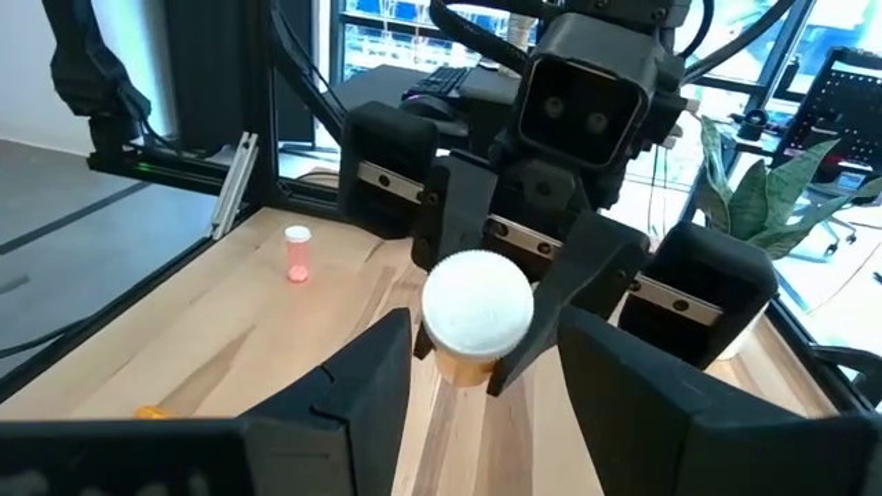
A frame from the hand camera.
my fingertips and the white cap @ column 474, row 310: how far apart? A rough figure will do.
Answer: Approximately 1 centimetre.
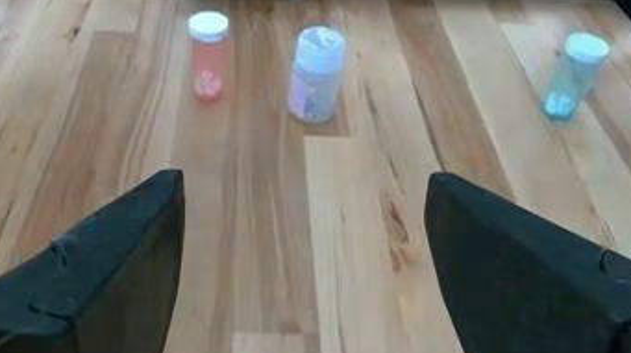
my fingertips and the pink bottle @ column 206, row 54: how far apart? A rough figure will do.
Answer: Approximately 30 centimetres.
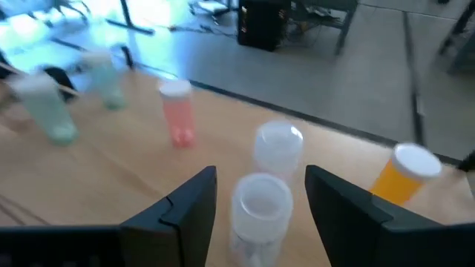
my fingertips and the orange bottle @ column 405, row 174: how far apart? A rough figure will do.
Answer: Approximately 9 centimetres.
